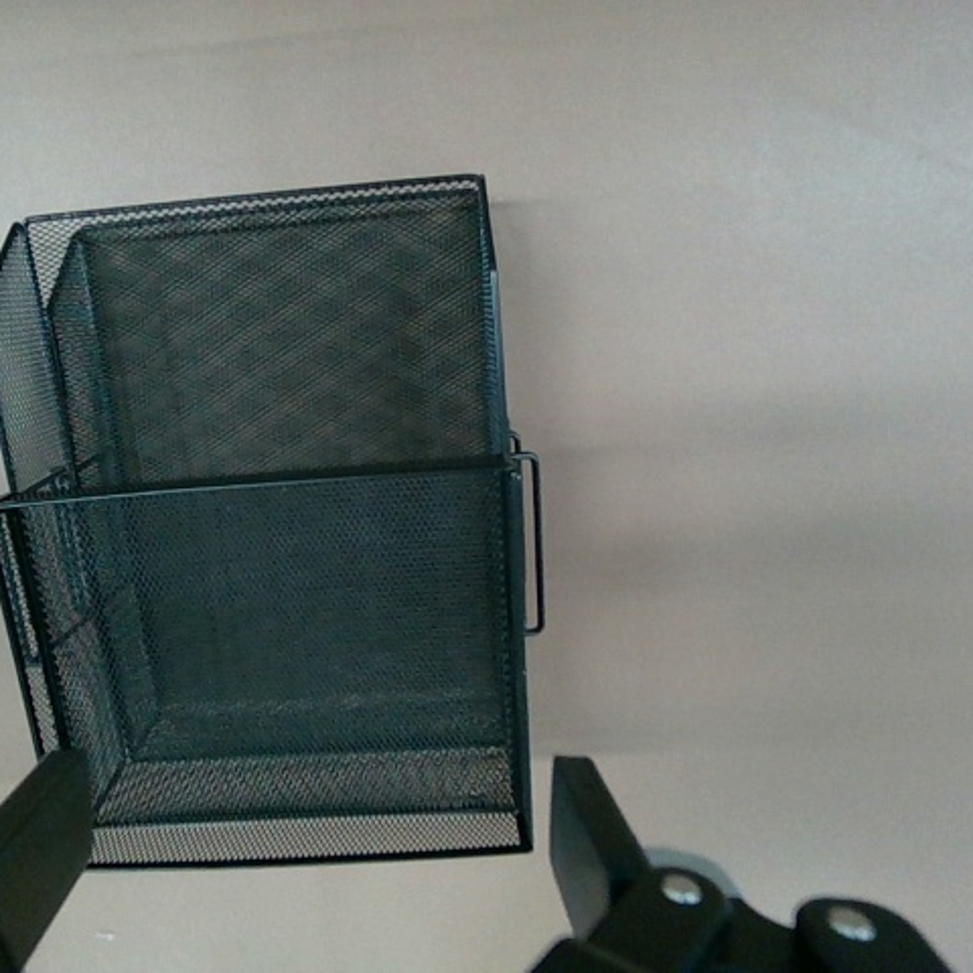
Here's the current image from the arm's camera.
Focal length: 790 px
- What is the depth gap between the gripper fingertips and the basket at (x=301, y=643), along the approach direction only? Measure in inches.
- 14.1 in
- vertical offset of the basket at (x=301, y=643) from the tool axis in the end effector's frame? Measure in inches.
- 3.4 in down
